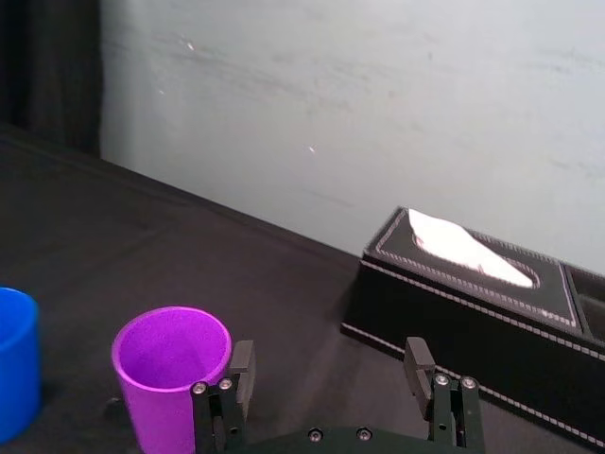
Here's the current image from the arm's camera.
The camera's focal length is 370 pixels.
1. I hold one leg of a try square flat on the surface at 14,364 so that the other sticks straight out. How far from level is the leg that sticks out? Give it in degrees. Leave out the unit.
7
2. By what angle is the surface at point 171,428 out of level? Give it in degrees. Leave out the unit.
82
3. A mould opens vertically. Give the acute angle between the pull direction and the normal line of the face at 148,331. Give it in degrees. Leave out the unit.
85
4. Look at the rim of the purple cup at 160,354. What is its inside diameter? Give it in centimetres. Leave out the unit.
6
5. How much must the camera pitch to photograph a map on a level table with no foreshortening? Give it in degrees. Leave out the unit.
62
